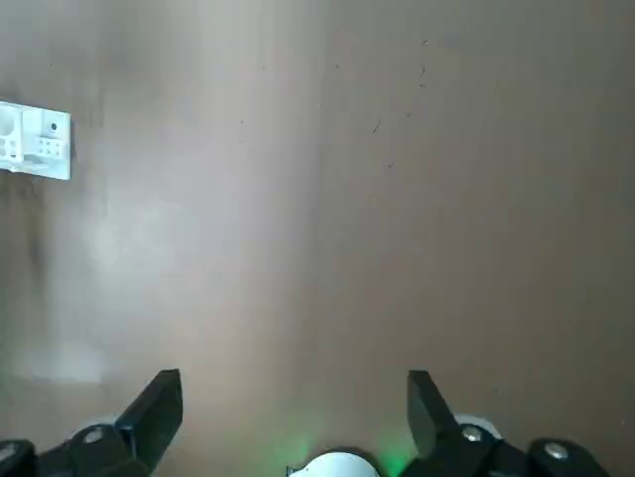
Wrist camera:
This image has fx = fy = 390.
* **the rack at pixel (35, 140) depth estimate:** 55.9 centimeters
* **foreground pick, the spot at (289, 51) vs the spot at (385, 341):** the spot at (289, 51)
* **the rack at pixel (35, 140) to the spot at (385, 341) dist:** 61.0 centimeters
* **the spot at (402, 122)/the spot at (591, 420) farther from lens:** the spot at (591, 420)
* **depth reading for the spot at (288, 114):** 54.5 centimeters
